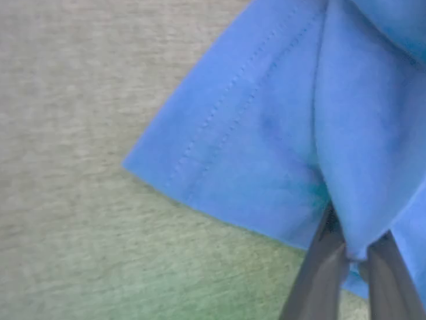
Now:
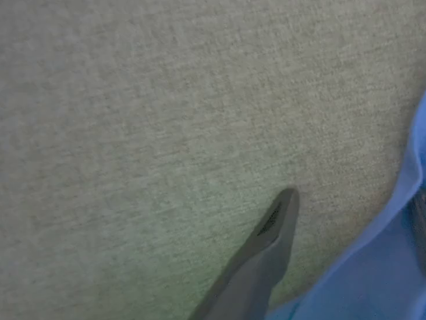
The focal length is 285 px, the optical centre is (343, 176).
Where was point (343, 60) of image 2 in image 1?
[145, 11]
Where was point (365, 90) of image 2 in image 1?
[168, 43]
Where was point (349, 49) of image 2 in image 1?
[155, 2]
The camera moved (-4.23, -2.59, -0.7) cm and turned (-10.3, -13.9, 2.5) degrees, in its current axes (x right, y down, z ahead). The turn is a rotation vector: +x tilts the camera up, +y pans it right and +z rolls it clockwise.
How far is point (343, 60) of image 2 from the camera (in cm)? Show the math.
Same point in image 1: (145, 11)
Lens distortion: too large to triangulate
Depth by eye ≈ 9.4 cm
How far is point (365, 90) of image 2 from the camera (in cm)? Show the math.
Same point in image 1: (168, 43)
Lens distortion: small
Corrected for the turn = (168, 43) rotated by (10.3, 13.9, -2.5) degrees = (234, 1)
Parallax in x = 234 − 365 = -131 px
Pixels from centre = 234 − 343 = -109 px
Depth = (focal length × move right − pixels from centre × move ahead) ÷ parallax = (285 × (-4.23) − (-109) × (-0.7)) ÷ (-131) = (-1205.55 − 76.3) ÷ (-131) = -1281.85 ÷ (-131) = 9.8 cm
